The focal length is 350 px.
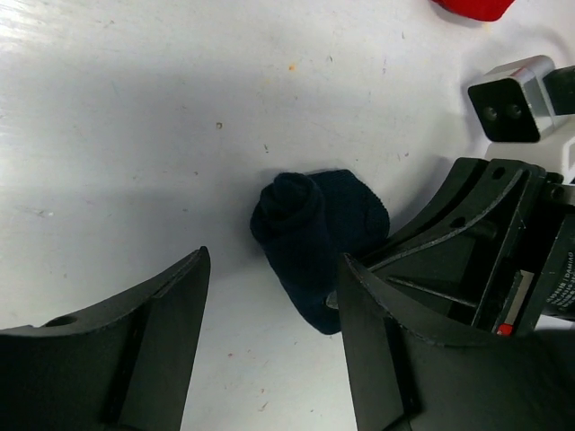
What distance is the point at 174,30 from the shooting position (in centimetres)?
13.2

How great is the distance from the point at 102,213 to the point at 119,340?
0.084 m

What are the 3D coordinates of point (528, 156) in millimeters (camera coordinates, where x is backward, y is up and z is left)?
(-202, 35, -141)

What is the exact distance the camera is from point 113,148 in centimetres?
13.4

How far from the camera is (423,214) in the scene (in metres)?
0.206

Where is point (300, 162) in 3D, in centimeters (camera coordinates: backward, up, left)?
(-18.0, 2.9, -0.7)

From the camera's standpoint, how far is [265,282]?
195 mm

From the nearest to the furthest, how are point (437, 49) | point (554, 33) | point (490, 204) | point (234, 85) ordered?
point (234, 85) < point (490, 204) < point (437, 49) < point (554, 33)

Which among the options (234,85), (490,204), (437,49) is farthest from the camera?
(437,49)

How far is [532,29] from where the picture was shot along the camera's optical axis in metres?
0.241

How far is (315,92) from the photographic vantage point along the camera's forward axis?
0.172 m

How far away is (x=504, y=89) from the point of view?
0.645 ft

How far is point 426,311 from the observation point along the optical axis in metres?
0.086

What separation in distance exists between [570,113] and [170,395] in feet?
0.756

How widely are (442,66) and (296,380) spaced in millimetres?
220

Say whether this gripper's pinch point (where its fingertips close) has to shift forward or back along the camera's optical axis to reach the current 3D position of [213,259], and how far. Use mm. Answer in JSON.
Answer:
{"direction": "forward", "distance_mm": 24}

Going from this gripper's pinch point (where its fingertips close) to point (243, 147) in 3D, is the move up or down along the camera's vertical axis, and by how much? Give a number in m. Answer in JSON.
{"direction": "up", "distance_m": 0.050}

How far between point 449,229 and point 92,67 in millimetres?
173

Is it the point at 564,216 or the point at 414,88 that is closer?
the point at 564,216

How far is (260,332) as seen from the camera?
0.205 meters

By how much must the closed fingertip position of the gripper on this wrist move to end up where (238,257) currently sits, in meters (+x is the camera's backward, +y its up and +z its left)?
(-0.031, -0.003, 0.018)

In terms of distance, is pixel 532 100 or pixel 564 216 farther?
pixel 532 100

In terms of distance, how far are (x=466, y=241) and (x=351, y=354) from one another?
0.357ft

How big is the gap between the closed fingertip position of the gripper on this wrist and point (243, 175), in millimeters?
44

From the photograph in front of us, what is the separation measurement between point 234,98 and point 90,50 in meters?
0.056

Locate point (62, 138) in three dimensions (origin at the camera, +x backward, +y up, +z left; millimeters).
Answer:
(-125, 28, 80)
